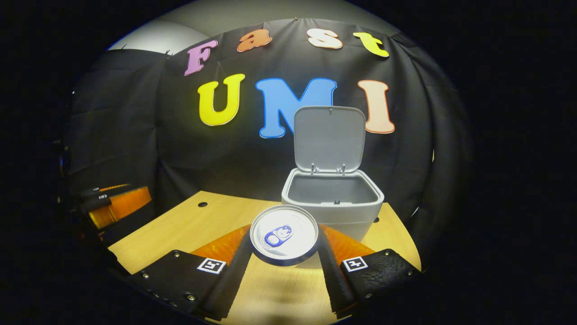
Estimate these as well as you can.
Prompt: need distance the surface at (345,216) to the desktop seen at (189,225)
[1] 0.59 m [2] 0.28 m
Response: [1]

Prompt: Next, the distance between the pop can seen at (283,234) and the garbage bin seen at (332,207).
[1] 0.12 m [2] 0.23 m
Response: [1]

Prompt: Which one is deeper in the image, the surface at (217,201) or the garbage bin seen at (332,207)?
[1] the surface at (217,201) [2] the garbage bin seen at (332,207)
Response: [1]

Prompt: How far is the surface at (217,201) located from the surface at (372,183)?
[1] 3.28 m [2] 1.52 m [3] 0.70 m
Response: [3]

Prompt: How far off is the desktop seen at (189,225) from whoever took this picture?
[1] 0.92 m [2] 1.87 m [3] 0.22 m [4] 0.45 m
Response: [4]

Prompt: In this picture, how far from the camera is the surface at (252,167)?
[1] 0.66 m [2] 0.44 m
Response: [1]

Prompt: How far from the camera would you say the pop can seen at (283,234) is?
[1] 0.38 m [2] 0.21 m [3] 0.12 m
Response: [3]

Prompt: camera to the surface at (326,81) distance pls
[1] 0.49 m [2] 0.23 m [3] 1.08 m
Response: [1]

